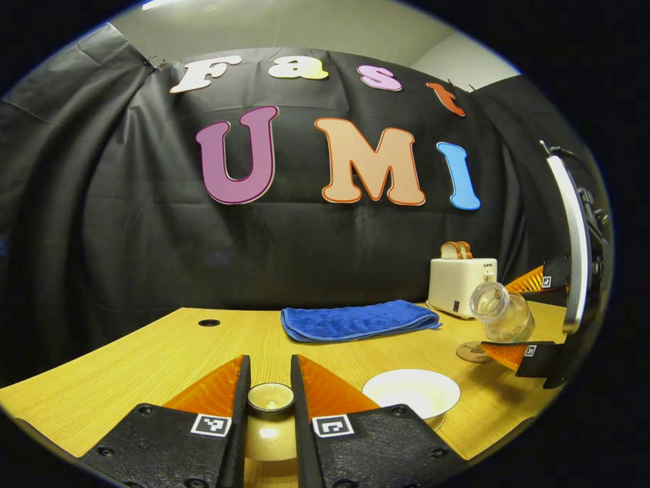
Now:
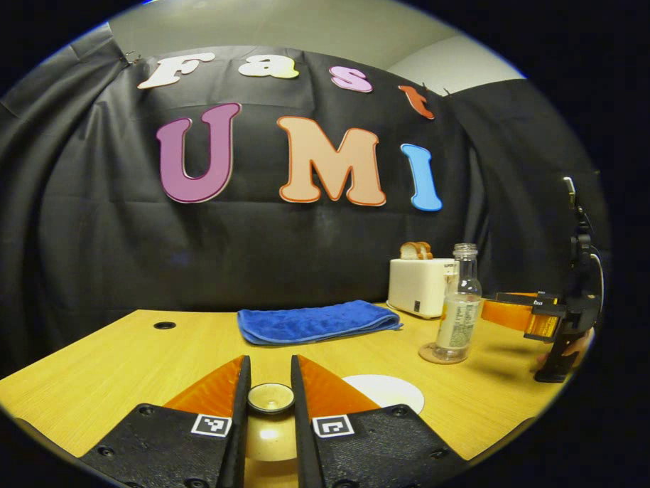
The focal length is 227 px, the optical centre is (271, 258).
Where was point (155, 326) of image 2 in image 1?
[199, 323]
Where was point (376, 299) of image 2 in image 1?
[416, 299]
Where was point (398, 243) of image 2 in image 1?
[438, 243]
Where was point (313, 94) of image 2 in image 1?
[346, 95]
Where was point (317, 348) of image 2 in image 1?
[359, 346]
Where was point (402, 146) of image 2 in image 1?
[438, 145]
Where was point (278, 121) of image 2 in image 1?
[316, 122]
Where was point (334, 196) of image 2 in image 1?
[375, 196]
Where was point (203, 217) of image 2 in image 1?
[247, 218]
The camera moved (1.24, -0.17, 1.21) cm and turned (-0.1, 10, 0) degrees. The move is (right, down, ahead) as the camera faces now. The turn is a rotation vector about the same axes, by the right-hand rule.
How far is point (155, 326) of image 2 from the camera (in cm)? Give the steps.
Same point in image 1: (199, 323)
Lens distortion: too large to triangulate
Depth by eye ~ 44.7 cm
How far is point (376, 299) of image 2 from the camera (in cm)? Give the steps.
Same point in image 1: (416, 299)
Lens distortion: too large to triangulate
Depth by eye ~ 65.9 cm
